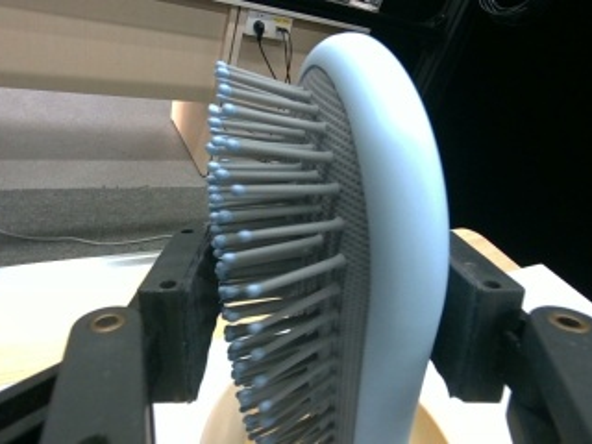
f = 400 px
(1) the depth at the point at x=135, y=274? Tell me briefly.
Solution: Its depth is about 0.330 m.
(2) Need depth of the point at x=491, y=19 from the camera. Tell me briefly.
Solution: Somewhere near 1.062 m.
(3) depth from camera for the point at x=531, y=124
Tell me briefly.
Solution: It's about 1.023 m away.
